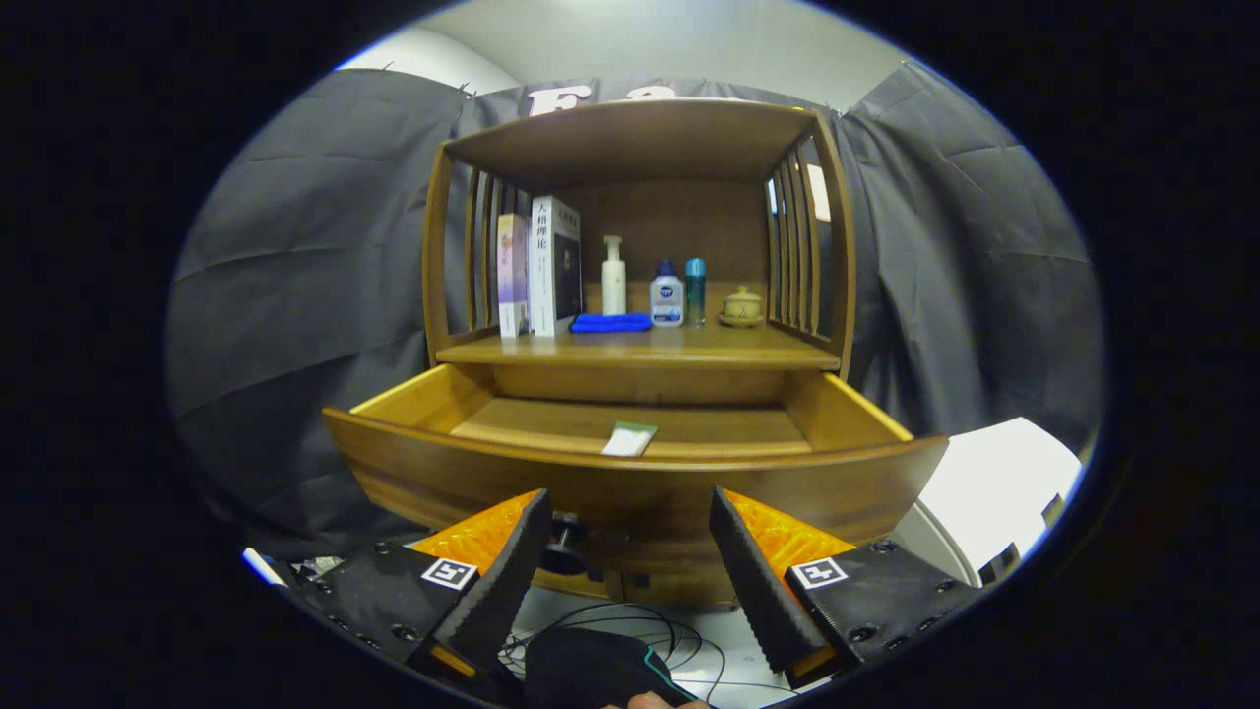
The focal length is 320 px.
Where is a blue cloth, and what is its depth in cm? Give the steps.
Location: (588, 323)
Opposite edges: (572, 322), (651, 322)
Size in the image = 651 - 572 = 79 px
Real size ≈ 13.4 cm
Depth = focal length · real size / size in the image = 320 · 13.4 / 79 = 54.3 cm
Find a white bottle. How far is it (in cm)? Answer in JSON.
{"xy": [614, 267], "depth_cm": 57.8}
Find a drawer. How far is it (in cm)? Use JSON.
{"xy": [453, 446], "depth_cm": 17.2}
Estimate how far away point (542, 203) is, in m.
0.459
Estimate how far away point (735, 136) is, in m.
0.361
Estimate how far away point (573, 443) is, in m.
0.396
